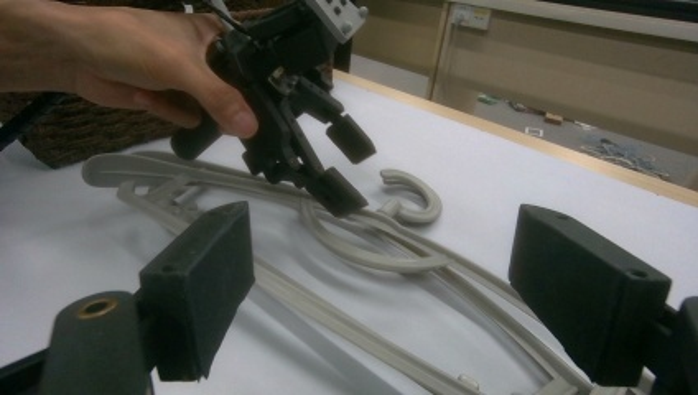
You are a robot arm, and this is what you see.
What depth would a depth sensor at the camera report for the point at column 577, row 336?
Looks like 7.8 centimeters.

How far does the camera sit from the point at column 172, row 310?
6.6 centimeters.

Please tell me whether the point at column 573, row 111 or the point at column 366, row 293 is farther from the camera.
The point at column 573, row 111 is more distant.

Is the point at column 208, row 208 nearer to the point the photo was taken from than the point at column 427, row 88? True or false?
True

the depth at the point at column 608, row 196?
36.3 centimeters or so.

